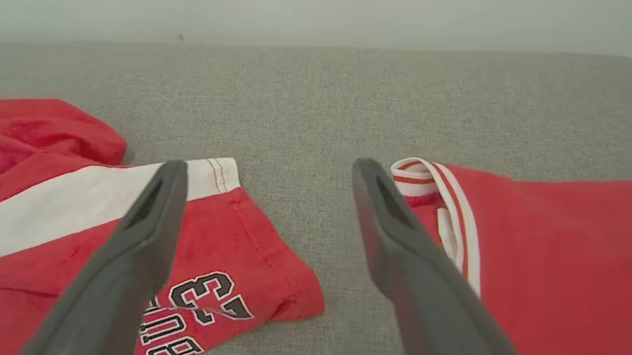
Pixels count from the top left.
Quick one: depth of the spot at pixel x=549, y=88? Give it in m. That's 0.374 metres.
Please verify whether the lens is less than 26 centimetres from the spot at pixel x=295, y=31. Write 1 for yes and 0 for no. 0
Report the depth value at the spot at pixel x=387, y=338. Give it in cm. Roughly 23.2 centimetres from the viewpoint.
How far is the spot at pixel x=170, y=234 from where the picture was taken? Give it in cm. About 9.0 centimetres.
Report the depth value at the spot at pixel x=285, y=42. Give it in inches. The depth is 22.7 inches.
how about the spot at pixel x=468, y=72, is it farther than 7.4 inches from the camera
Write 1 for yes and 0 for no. 1
